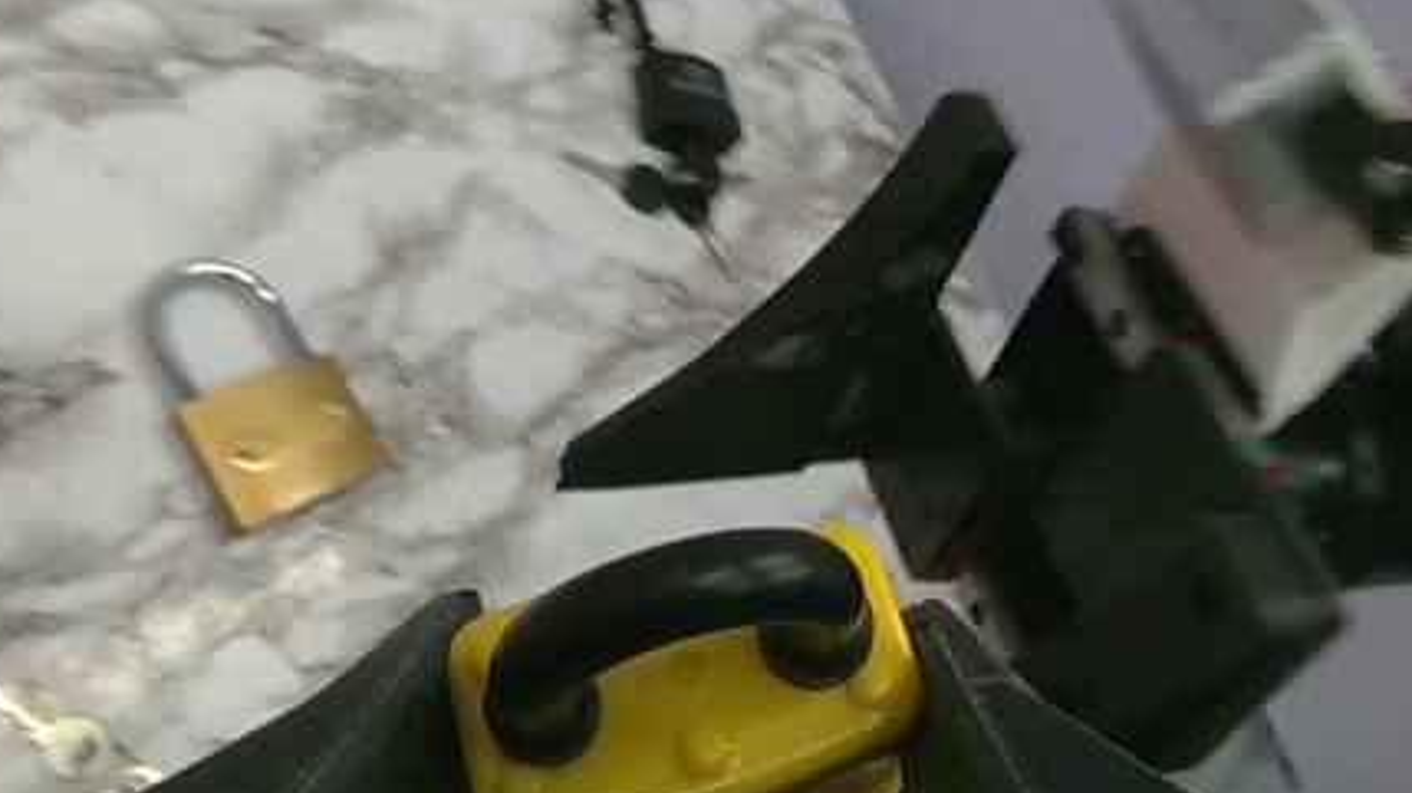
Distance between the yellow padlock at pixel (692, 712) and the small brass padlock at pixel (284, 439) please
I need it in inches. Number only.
15.3
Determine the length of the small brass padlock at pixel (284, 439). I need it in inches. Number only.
4.1
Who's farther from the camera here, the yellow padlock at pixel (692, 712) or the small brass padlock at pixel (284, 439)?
small brass padlock
